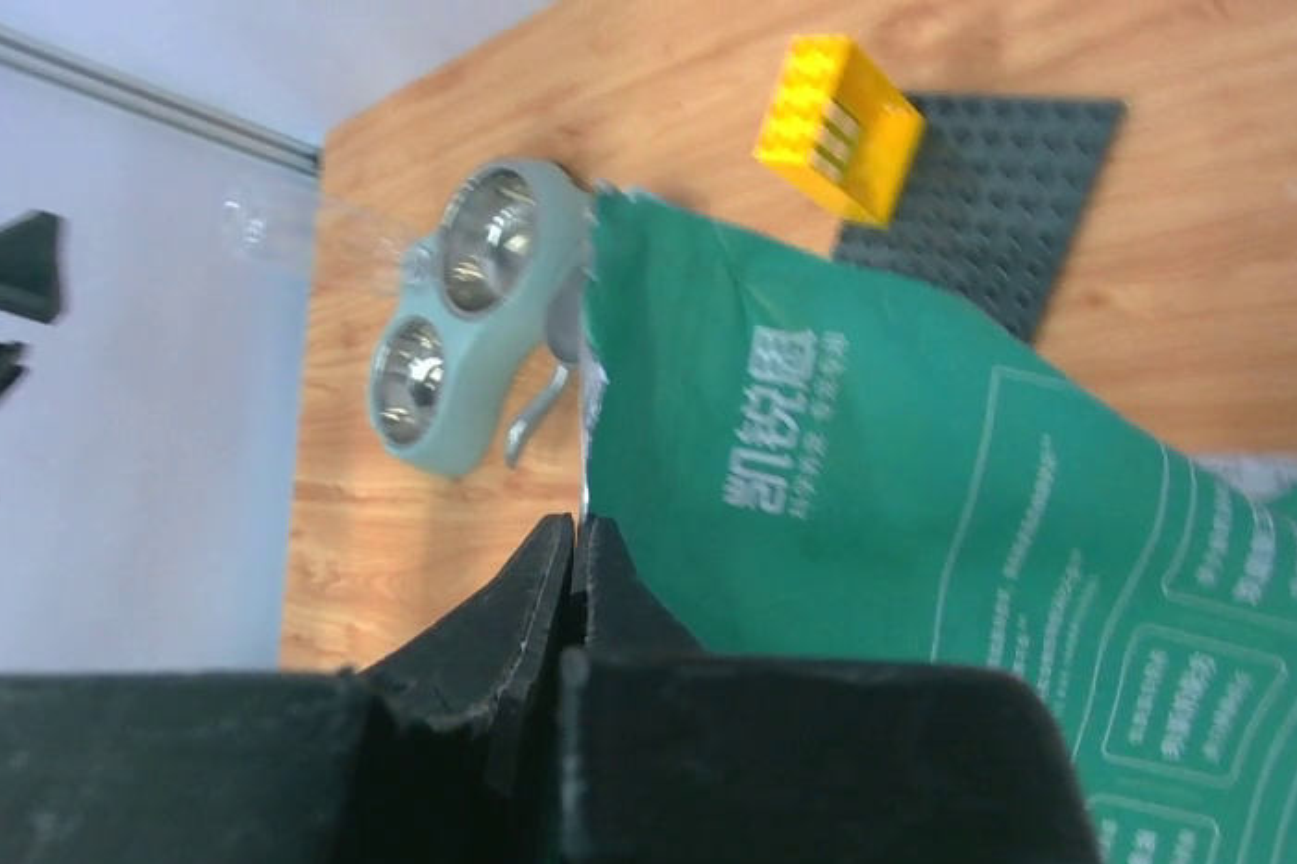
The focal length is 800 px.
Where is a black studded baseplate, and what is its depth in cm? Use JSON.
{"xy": [1012, 152], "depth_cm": 41.7}
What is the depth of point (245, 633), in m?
0.987
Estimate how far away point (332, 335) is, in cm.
92.5
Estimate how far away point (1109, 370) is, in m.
0.384
